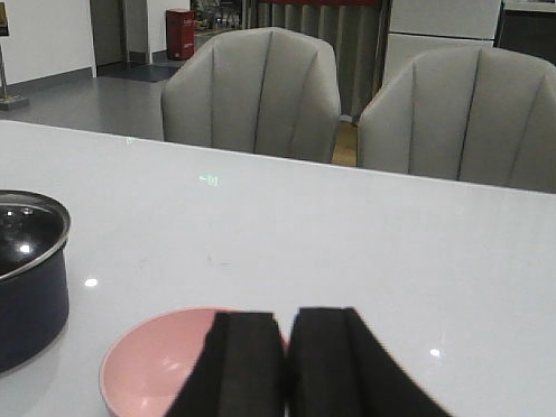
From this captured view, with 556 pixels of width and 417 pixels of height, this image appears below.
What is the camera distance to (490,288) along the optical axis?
1.994ft

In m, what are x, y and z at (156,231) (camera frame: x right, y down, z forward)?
(-0.154, 0.029, 0.700)

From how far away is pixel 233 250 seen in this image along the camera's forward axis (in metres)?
0.662

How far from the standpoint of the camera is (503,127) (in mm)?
1266

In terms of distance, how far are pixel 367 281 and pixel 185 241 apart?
22.6 centimetres

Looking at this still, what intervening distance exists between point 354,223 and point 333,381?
66.0 cm

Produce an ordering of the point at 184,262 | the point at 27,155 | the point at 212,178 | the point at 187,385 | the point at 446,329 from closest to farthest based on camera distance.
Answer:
the point at 187,385 → the point at 446,329 → the point at 184,262 → the point at 212,178 → the point at 27,155

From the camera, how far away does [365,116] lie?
4.183 ft

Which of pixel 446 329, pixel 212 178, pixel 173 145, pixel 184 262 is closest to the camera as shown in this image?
pixel 446 329

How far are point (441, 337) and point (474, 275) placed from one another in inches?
5.46

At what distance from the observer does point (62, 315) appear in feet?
1.613

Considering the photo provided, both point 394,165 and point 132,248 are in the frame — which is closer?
point 132,248

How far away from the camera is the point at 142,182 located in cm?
85.2

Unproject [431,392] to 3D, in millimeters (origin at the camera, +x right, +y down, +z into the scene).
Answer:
(124, 150, 455)

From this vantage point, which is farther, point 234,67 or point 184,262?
point 234,67

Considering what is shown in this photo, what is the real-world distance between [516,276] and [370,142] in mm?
687

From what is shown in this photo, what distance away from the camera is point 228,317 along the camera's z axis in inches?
4.28

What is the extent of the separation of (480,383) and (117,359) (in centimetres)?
29.5

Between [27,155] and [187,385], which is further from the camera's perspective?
[27,155]

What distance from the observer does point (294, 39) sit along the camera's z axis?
57.16 inches

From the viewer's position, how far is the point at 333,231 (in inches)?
28.42

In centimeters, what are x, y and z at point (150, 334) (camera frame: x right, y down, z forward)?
(-9.8, 9.7, 42.6)

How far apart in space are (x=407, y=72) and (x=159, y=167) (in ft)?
2.245
